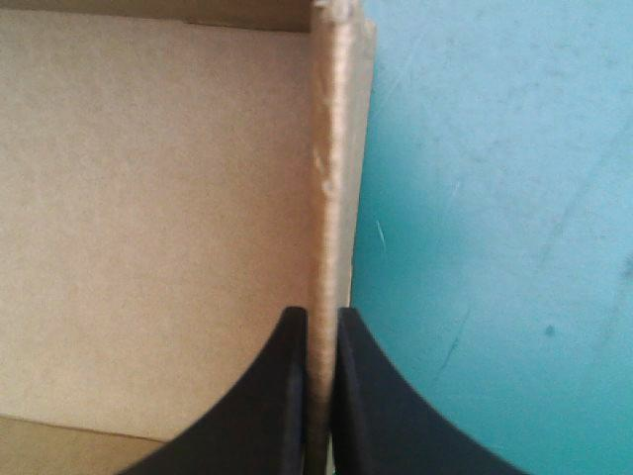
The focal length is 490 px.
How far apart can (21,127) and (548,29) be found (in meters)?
0.202

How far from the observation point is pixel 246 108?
179mm

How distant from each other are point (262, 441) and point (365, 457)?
14mm

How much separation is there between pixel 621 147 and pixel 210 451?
17.8 centimetres

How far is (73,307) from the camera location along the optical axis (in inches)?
8.10

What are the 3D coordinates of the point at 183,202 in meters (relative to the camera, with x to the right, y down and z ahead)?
(-0.051, -0.005, 0.190)

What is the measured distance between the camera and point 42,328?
0.209 m

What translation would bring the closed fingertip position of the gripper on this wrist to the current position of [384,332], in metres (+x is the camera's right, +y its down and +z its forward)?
(0.027, 0.016, 0.077)

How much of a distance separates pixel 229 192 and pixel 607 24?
0.148 metres

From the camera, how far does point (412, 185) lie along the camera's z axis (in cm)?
18.8

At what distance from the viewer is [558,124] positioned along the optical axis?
0.179m

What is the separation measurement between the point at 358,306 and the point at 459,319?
4.0 cm

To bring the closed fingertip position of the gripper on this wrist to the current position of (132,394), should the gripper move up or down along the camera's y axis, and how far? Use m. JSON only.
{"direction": "down", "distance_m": 0.043}

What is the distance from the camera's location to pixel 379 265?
0.195 m

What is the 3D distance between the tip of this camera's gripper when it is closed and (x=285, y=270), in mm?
70

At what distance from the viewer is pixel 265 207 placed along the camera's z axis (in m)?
0.186

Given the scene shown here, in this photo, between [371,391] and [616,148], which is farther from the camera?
[616,148]

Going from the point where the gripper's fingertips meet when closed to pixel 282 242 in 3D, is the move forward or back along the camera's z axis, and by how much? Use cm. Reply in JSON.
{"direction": "forward", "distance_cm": 6.6}

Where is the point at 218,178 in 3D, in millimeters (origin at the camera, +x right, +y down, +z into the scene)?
(-37, -14, 186)

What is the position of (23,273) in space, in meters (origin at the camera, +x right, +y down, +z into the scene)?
(-0.123, 0.025, 0.207)

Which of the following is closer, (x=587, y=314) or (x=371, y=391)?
(x=371, y=391)

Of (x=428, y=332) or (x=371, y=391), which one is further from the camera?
(x=428, y=332)

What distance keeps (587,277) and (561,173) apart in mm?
41

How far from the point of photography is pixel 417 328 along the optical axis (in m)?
0.197

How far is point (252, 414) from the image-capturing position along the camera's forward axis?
0.074m
